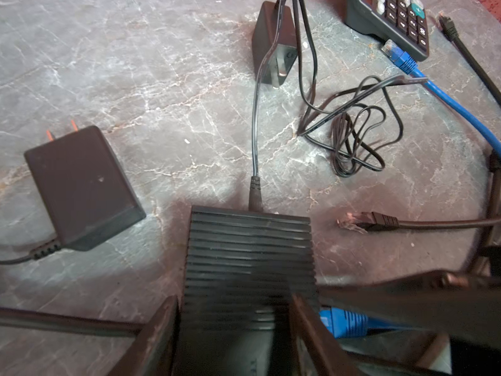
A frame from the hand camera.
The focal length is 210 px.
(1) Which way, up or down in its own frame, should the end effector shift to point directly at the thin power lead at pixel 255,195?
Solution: It's up in the gripper's frame.
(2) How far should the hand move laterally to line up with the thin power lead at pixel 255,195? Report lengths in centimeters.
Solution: About 1.5 centimeters to the right.
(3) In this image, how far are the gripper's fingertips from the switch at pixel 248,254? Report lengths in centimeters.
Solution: Distance is 2.3 centimeters.
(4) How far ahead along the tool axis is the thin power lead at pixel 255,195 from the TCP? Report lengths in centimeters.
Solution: The thin power lead at pixel 255,195: 5.6 centimeters.
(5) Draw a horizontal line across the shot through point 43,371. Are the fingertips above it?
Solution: Yes.
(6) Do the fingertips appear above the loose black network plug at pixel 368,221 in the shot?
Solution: No.
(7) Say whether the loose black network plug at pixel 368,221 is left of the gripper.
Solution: No.
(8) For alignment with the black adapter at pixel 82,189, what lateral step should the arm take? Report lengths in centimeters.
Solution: Around 7.0 centimeters to the left.
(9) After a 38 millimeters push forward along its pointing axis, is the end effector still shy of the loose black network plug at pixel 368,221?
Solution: Yes.
